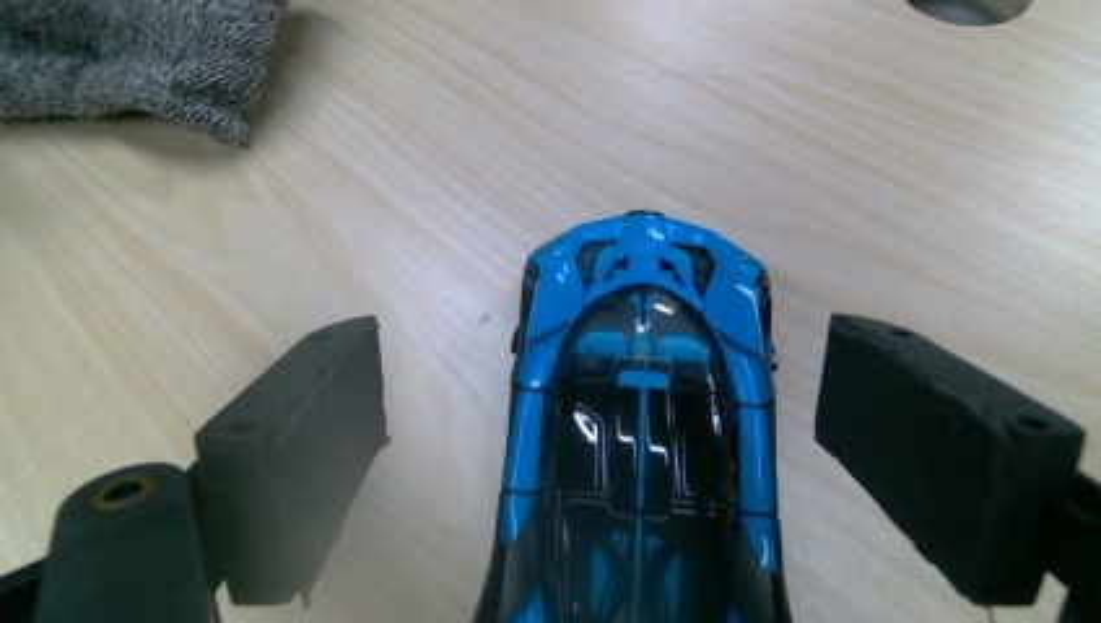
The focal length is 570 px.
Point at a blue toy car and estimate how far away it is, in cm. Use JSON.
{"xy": [640, 525], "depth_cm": 11.6}
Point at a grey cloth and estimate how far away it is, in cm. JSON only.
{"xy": [102, 58], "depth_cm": 22.0}
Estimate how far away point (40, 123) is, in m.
0.244
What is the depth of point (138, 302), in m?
0.194
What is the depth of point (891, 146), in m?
0.194
